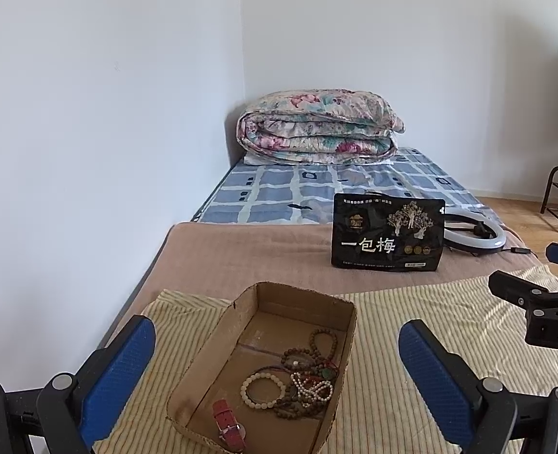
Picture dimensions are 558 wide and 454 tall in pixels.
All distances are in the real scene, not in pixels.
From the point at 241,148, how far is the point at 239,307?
1.209 m

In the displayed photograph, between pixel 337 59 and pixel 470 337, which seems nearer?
pixel 470 337

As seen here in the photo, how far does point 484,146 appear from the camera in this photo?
162.1 centimetres

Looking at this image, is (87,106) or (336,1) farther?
(336,1)

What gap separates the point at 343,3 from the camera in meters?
1.324

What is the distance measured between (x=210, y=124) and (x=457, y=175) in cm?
162.7

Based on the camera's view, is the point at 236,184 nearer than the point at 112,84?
No

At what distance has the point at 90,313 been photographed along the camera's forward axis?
1.340ft

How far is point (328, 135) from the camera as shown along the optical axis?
126.5 centimetres

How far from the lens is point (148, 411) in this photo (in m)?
0.311

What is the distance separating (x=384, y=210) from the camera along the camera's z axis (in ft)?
1.854

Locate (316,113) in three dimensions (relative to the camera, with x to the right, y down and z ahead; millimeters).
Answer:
(157, -477, 1185)

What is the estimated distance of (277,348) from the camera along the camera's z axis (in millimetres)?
410

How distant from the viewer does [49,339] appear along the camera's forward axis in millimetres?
304

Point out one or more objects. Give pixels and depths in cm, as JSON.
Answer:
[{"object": "shallow cardboard box", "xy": [206, 361], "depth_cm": 34.9}, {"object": "striped cloth", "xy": [408, 419], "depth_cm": 29.5}, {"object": "red-strapped watch", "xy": [227, 419], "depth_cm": 26.0}, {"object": "black snack bag", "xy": [389, 233], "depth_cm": 57.1}, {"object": "folded floral quilt", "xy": [317, 129], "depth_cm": 125.0}]

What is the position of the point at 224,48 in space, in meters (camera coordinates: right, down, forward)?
(-0.236, -0.787, 1.129)

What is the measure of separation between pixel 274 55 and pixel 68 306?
1.622m

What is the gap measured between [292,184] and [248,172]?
10.21 inches
